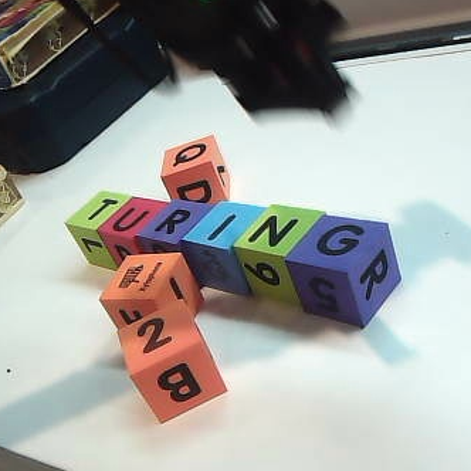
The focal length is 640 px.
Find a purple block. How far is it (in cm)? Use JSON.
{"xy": [345, 270], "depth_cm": 39.8}
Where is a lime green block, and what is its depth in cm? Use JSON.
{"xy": [266, 244], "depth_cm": 44.8}
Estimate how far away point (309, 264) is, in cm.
41.6
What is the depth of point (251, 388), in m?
0.425
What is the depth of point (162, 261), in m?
0.483
